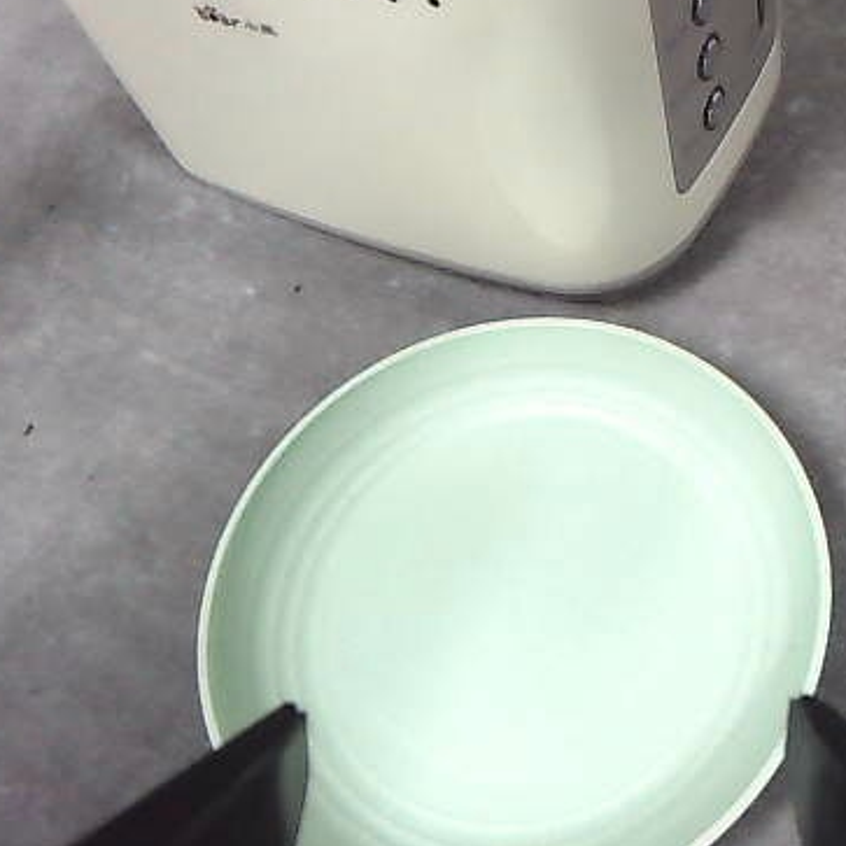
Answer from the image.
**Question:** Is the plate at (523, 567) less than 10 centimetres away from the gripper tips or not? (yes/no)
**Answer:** no

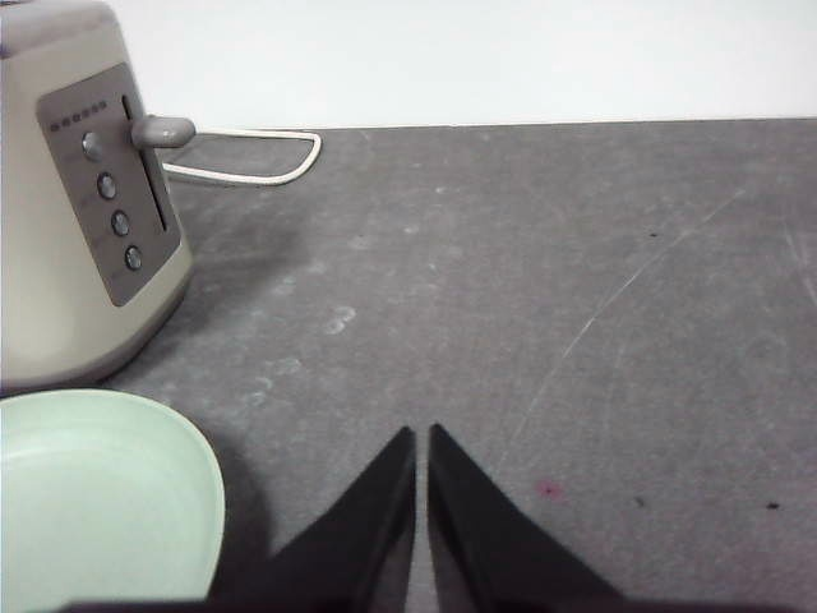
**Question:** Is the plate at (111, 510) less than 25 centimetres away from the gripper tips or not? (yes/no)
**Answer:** yes

